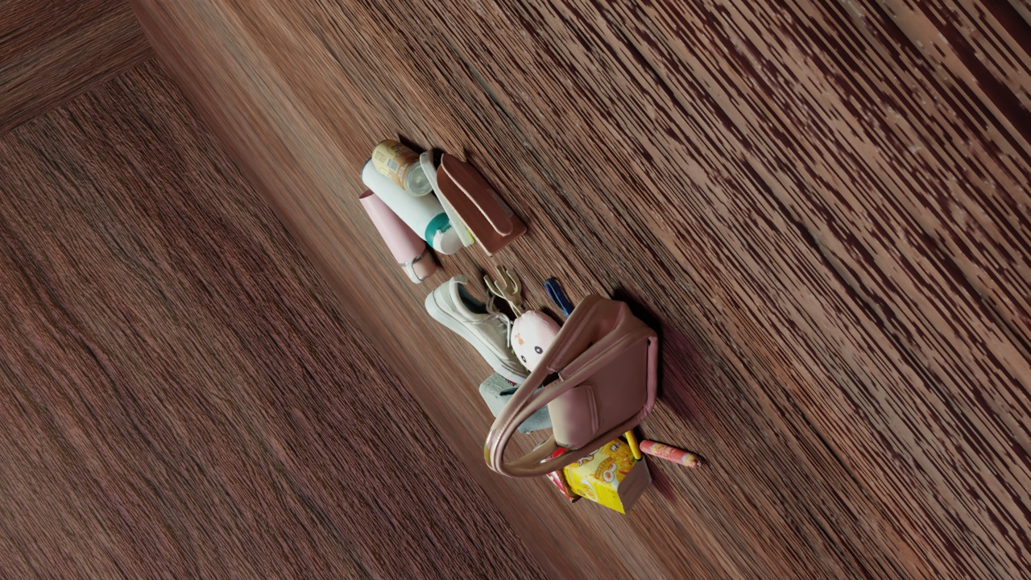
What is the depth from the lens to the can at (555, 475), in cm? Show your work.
Edges: (545, 440), (577, 500)
Physical size across the line of sight ≈ 14.2 cm
Size in the image = √((577 - 545)² + (500 - 440)²) = 68 px
Focal length ≈ 740 px
Distance from the camera = focal length · physical size / size in the image = 740 · 14.2 / 68 = 154.5 cm
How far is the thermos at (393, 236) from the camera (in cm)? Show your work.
Edges: (369, 190), (425, 279)
Physical size across the line of sight ≈ 20.1 cm
Size in the image = √((425 - 369)² + (279 - 190)²) = 105 px
Distance from the camera = focal length · physical size / size in the image = 740 · 20.1 / 105 = 141.7 cm
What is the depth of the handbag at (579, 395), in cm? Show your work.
Edges: (625, 303), (501, 475)
Physical size across the line of sight ≈ 25.0 cm
Size in the image = √((625 - 501)² + (475 - 303)²) = 212 px
Distance from the camera = focal length · physical size / size in the image = 740 · 25.0 / 212 = 87.3 cm
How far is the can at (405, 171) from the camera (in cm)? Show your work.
Edges: (374, 148), (432, 189)
Physical size across the line of sight ≈ 11.0 cm
Size in the image = √((432 - 374)² + (189 - 148)²) = 71 px
Distance from the camera = focal length · physical size / size in the image = 740 · 11.0 / 71 = 114.6 cm
